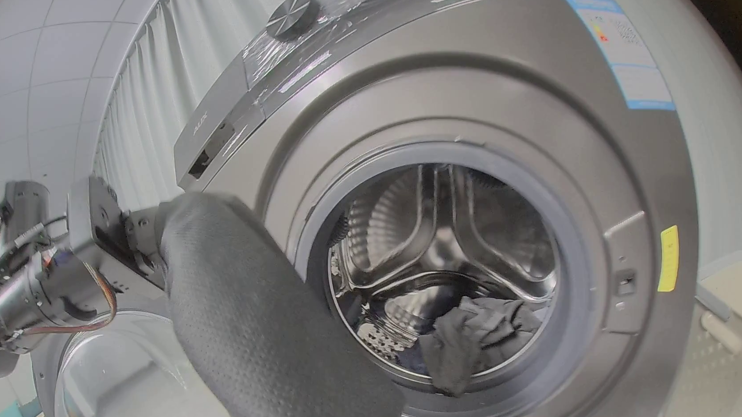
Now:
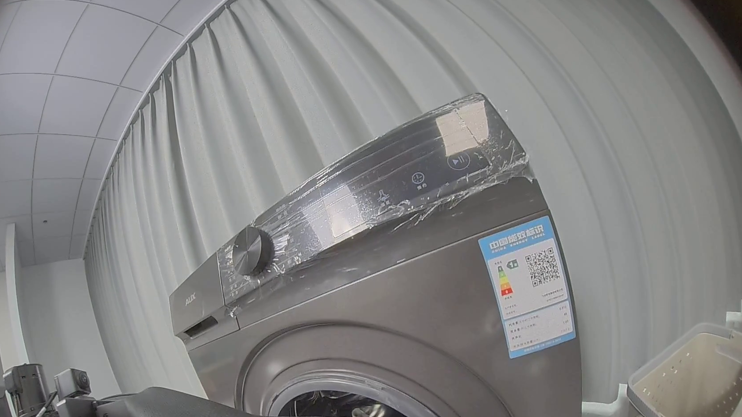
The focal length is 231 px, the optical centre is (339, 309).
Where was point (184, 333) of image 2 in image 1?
[188, 175]
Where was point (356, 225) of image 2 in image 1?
out of view
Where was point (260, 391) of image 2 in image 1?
[288, 214]
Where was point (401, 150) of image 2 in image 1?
out of view
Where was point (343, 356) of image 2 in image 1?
[420, 112]
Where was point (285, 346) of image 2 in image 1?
[331, 125]
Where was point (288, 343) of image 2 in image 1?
[335, 118]
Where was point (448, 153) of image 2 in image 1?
out of view
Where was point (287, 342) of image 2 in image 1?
[334, 116]
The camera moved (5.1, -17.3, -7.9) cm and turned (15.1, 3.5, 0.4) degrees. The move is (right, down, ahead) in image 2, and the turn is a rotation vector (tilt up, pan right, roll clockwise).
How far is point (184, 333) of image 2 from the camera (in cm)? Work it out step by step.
In image 1: (188, 175)
Lens distortion: too large to triangulate
Depth by eye ≈ 39.7 cm
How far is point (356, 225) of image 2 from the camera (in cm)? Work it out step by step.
In image 1: out of view, so can't triangulate
Depth by eye ≈ 20.6 cm
